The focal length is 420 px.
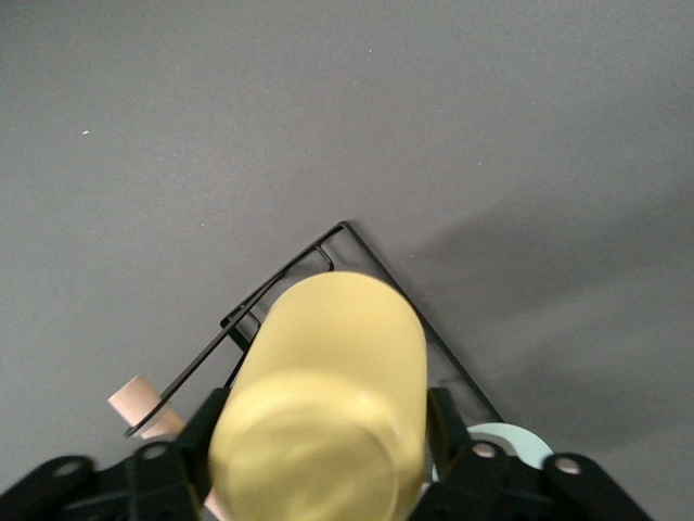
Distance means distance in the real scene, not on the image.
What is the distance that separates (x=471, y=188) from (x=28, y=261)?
0.368 meters

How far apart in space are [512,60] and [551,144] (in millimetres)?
59

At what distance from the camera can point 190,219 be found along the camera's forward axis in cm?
32.4

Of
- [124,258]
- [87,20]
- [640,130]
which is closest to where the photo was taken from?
[640,130]

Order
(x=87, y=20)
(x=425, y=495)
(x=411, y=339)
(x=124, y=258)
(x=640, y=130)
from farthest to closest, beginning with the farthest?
(x=124, y=258) > (x=87, y=20) > (x=640, y=130) > (x=411, y=339) > (x=425, y=495)

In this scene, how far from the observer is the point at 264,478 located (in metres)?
0.115

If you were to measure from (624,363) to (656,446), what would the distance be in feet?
0.256

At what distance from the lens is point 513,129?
27.4cm

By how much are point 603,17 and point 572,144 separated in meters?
0.074

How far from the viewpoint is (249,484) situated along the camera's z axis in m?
0.116

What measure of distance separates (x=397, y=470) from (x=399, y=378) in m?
0.027

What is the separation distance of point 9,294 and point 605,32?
1.641 ft

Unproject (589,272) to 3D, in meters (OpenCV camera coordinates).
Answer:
(0.168, 0.008, 0.292)

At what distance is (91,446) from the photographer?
0.404 meters

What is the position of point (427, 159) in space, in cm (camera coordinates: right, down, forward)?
(5.3, -7.0, 28.7)

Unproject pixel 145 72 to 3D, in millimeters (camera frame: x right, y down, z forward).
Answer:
(-146, -136, 297)

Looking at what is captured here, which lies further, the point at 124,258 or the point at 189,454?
the point at 124,258

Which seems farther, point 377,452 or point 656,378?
point 656,378

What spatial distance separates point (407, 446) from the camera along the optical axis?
4.42 inches

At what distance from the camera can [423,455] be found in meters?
0.118

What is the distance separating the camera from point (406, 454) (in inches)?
4.40

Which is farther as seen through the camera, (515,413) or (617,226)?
(515,413)

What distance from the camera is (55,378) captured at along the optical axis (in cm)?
38.7
